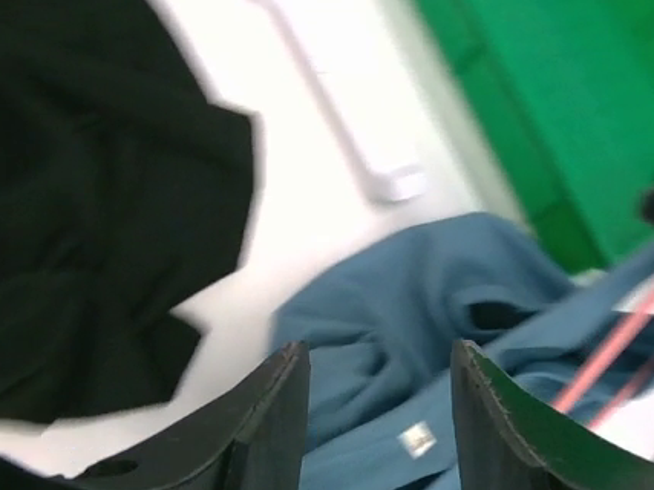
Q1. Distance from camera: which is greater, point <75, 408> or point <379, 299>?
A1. Point <379, 299> is farther.

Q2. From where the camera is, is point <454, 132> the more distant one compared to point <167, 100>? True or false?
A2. true

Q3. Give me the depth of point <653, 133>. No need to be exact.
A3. Approximately 51 cm.

